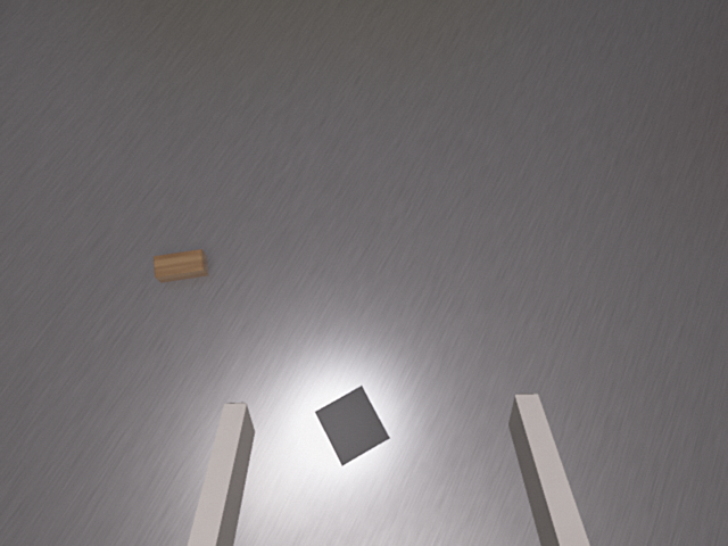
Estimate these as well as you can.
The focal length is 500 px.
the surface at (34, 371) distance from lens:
357 mm
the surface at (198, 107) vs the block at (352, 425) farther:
the surface at (198, 107)
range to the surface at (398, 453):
354 mm
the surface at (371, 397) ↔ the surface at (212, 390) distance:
116 mm
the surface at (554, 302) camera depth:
395 mm
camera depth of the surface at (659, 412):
374 mm
